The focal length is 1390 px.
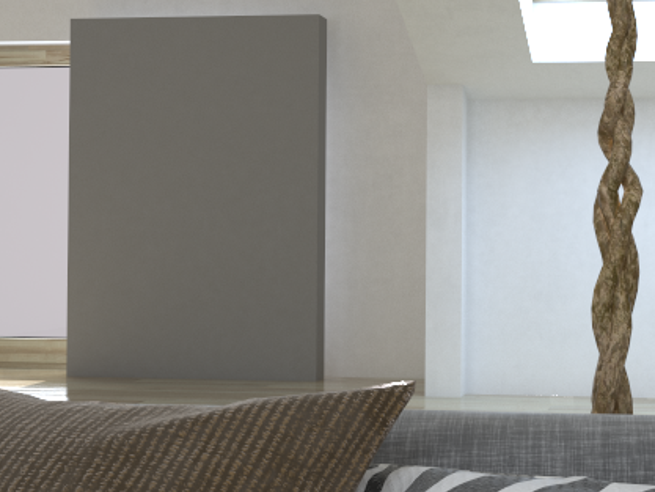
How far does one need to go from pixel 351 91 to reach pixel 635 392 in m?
2.69

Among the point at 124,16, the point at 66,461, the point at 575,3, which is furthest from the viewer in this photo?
the point at 124,16

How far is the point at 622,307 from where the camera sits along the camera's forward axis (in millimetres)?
1574

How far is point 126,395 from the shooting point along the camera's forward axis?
7852 millimetres

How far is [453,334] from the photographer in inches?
301

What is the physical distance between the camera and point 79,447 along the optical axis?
3.54ft

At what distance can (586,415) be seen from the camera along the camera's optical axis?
47.2 inches

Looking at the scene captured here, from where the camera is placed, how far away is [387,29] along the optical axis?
28.8 ft

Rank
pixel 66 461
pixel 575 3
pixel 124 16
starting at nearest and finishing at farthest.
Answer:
pixel 66 461 → pixel 575 3 → pixel 124 16

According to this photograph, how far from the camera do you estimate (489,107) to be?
777 cm

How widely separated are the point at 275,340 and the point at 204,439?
7582mm

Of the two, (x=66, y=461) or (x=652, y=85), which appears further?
(x=652, y=85)

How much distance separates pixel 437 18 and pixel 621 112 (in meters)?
5.50

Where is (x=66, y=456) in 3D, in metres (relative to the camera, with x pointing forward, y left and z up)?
(1.07, 0.19, -0.16)

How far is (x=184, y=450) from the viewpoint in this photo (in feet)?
3.49

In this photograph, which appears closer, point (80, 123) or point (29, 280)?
point (80, 123)

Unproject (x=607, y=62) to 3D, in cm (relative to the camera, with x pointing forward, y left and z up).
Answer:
(159, -32, 21)

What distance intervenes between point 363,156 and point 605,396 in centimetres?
730

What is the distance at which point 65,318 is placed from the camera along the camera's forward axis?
9568 mm

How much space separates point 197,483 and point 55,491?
0.10m

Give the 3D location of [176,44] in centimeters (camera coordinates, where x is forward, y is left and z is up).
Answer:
(881, 92, 125)

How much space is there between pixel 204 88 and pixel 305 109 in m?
0.65
